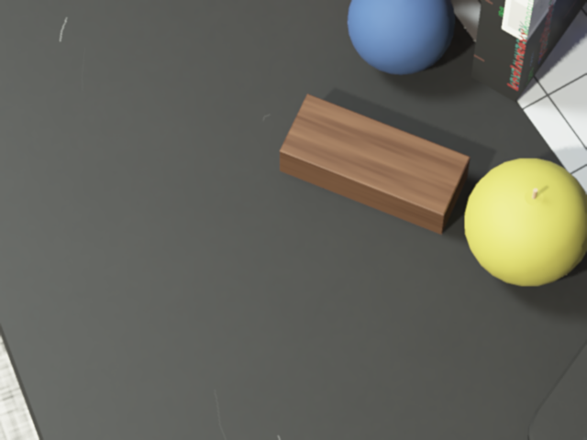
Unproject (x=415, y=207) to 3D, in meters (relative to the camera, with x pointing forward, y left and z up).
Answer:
(1.518, -0.073, 0.007)

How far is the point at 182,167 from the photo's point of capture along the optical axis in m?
1.56

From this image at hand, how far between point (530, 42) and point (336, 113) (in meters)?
0.13

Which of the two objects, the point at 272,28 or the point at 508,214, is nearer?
the point at 508,214

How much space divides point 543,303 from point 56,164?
313mm

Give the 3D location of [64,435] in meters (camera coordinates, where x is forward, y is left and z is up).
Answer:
(1.484, 0.135, -0.128)

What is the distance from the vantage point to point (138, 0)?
1605mm

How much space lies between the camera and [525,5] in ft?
4.80

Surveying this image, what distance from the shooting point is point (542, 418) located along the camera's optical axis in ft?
4.84

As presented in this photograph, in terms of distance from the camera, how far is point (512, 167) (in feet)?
4.88

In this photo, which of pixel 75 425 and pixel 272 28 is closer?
pixel 75 425

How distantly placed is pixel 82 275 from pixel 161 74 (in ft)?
0.47

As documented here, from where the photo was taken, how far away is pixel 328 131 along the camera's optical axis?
1.53 metres

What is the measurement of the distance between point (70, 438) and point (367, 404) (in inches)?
6.98

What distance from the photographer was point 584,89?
1.58 m

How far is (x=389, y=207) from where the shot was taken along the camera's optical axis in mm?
1534

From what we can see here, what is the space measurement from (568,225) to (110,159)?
292 millimetres

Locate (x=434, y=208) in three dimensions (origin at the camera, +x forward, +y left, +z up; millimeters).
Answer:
(1512, -85, 7)

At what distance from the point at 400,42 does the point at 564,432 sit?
10.15 inches

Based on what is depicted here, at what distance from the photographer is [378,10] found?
1531mm
